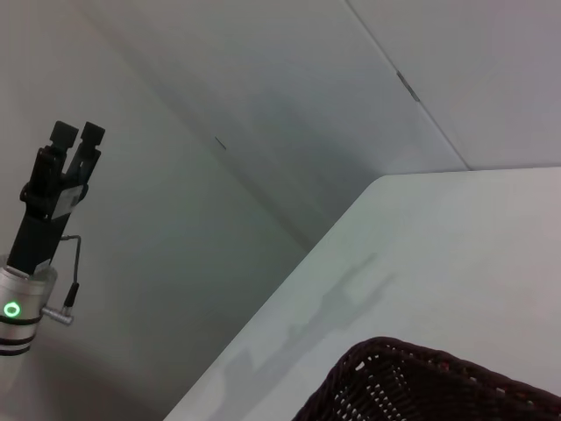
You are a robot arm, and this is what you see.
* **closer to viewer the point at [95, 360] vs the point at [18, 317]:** point at [18, 317]
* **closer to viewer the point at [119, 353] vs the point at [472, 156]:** point at [472, 156]
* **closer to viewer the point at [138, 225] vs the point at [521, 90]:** point at [521, 90]
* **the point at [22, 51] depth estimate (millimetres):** 1110
